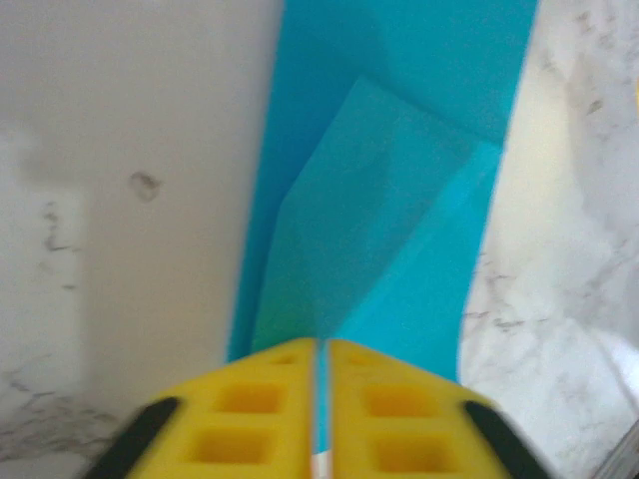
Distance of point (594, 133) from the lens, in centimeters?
18.8 centimeters.
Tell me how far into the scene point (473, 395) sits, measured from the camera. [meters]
0.065 meters.
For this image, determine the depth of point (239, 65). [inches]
2.8 inches.
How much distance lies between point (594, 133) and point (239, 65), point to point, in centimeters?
18.9 centimeters.
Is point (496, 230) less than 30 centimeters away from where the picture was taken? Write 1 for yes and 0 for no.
1
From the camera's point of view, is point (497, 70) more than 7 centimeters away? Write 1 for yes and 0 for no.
1
